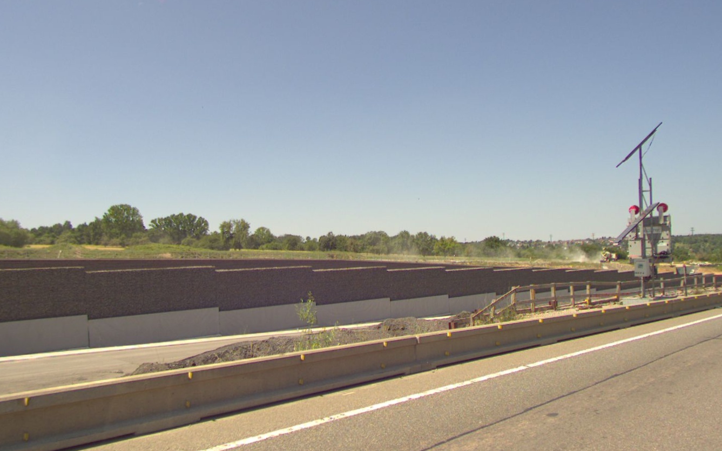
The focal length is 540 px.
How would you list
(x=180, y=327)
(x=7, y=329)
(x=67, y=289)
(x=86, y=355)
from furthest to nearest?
(x=180, y=327) → (x=67, y=289) → (x=7, y=329) → (x=86, y=355)

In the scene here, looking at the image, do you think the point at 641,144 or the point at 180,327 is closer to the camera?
the point at 641,144

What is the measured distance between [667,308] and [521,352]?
28.6 ft

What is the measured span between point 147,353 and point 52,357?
484 cm

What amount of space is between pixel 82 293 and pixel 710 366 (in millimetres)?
33997

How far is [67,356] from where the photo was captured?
26297 millimetres

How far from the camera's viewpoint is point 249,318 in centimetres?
4201

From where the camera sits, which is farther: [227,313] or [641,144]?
[227,313]

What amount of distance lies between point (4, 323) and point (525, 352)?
31330 mm

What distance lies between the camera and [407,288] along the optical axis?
56887 millimetres

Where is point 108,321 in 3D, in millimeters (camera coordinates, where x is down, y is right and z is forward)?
(6181, -16885, 33769)

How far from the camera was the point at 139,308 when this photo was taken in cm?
3574

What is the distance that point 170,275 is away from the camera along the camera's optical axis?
37645mm

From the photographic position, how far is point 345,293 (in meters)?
50.3

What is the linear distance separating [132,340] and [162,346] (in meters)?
5.60

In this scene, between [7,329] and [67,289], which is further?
[67,289]

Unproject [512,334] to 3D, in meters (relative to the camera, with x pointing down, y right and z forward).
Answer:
(1.87, 2.65, 9.87)

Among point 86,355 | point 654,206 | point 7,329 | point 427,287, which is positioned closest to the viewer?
point 654,206

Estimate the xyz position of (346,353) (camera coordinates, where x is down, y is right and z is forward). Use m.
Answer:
(4.43, -0.53, 19.06)

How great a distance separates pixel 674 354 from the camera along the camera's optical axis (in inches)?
362

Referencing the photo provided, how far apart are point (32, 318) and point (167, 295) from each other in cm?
916

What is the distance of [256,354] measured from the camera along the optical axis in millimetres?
17498

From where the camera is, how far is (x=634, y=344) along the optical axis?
33.7 ft
